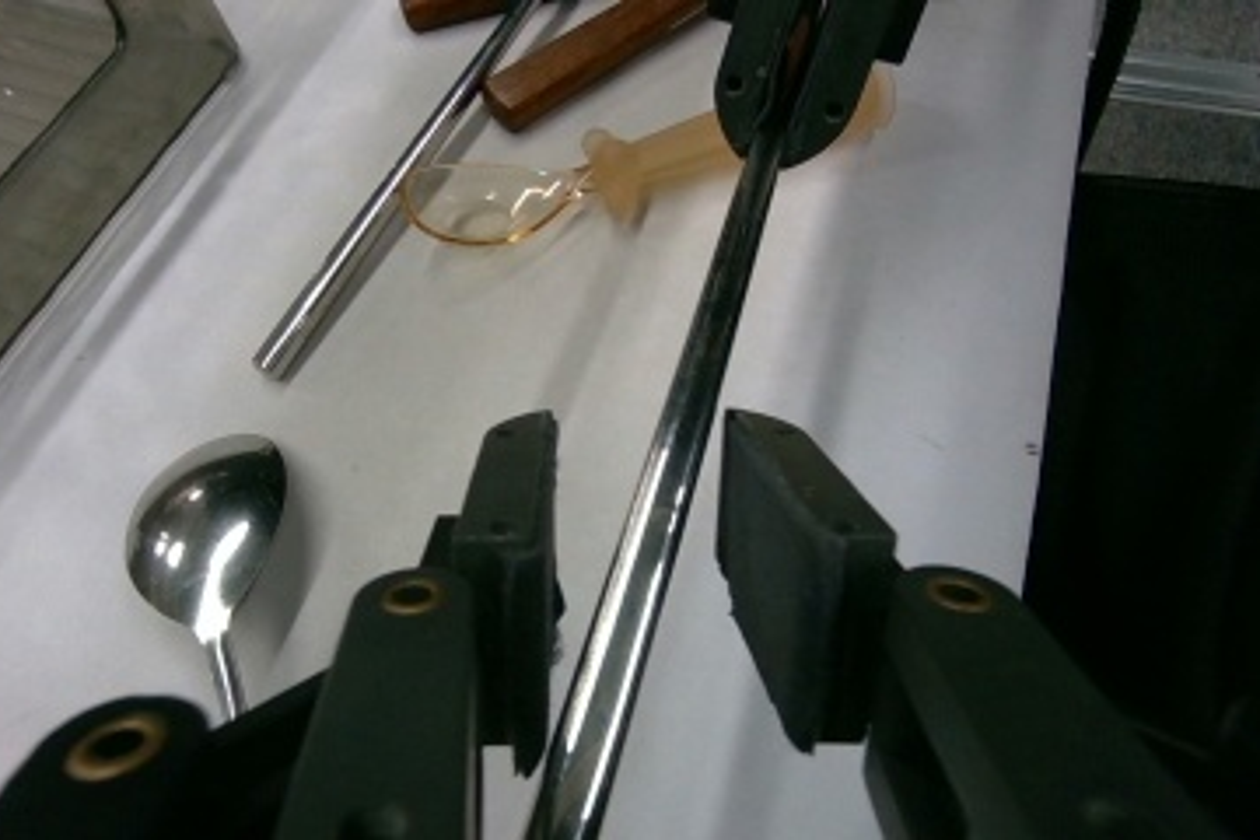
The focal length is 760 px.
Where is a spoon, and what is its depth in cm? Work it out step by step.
Pixel: (204, 526)
Edge pixels: (127, 552), (254, 578)
Apparent size = √((254 − 127)² + (578 − 552)²) = 130 px
True size ≈ 2.8 cm
Depth = focal length × true size / apparent size = 760 × 2.8 / 130 = 16.4 cm
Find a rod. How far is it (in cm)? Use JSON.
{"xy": [677, 456], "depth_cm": 9.3}
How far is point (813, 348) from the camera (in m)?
0.178
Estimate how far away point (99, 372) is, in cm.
19.6
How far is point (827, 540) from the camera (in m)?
0.073
